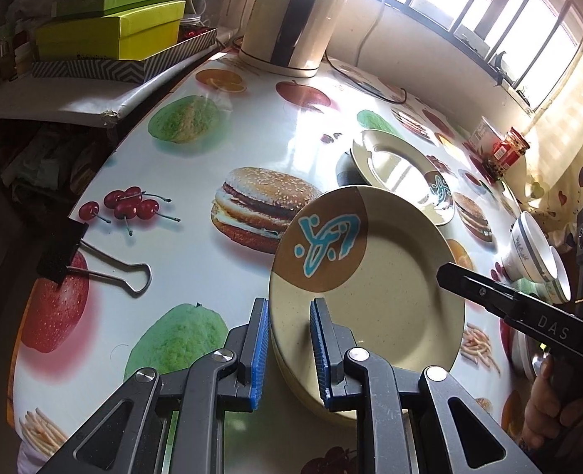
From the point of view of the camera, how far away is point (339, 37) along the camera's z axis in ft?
1.619

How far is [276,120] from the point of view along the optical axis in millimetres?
272

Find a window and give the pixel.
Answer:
(488, 7)

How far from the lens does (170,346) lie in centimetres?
13.0

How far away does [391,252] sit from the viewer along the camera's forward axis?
0.541 feet

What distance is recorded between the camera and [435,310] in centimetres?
15.5

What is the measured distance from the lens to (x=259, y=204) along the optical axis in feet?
0.666

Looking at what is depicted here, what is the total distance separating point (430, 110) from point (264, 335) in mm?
691

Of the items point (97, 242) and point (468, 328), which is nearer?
point (97, 242)

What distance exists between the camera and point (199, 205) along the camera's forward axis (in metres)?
0.186

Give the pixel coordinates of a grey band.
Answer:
[539, 253]

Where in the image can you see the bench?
(46, 98)

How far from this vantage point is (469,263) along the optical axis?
253 mm

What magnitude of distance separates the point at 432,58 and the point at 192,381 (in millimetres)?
779

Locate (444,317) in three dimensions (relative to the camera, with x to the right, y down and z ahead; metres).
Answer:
(0.109, 0.057, 0.152)

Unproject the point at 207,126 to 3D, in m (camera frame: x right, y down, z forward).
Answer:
(-0.085, -0.113, 0.234)

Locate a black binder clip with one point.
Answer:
(63, 251)

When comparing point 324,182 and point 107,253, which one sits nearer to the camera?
point 107,253

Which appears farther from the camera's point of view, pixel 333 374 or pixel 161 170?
pixel 161 170

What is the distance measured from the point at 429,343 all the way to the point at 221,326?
0.451ft

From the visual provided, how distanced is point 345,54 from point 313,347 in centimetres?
68.6
